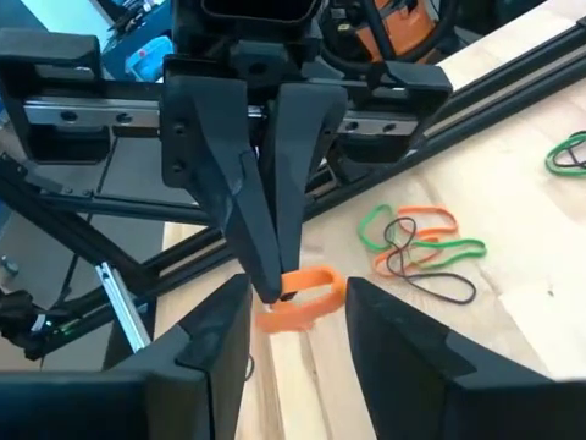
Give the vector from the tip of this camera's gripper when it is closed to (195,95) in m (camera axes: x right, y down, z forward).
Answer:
(-0.037, -0.063, 0.028)

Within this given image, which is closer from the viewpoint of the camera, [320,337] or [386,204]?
[320,337]

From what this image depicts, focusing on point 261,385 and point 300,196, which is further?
point 261,385

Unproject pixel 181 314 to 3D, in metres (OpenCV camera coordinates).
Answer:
(-0.162, 0.137, 0.561)

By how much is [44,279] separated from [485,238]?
2969mm

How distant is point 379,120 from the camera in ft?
0.618

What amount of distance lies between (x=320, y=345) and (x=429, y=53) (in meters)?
1.745

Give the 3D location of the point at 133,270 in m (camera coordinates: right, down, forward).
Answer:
(-0.237, 0.075, 0.571)

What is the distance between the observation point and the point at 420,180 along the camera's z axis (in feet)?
1.671

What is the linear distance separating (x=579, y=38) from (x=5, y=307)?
0.884 m

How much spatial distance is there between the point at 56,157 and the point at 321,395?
330 millimetres

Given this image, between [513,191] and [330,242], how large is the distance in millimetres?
211

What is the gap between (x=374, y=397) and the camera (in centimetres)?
8.6

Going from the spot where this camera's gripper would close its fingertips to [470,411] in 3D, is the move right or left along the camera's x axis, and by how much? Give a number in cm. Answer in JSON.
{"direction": "right", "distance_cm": 2.2}

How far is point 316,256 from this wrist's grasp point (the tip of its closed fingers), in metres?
0.403

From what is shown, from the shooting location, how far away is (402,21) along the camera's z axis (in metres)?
1.786

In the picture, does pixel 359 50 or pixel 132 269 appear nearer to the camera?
pixel 132 269

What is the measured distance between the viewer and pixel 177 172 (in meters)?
0.166

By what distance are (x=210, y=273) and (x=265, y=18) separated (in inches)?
18.70

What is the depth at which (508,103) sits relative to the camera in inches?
19.67

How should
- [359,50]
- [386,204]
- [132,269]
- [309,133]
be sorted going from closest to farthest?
[309,133] → [386,204] → [132,269] → [359,50]

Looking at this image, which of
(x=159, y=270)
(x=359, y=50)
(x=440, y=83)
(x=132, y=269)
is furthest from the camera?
(x=359, y=50)

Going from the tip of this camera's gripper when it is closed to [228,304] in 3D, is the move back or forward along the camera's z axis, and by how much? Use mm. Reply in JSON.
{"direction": "back", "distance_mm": 27}

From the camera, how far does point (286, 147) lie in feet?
0.490

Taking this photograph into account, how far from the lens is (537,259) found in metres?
0.382

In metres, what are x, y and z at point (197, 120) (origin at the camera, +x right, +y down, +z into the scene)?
(-0.035, -0.036, 0.141)

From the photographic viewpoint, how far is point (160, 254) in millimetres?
631
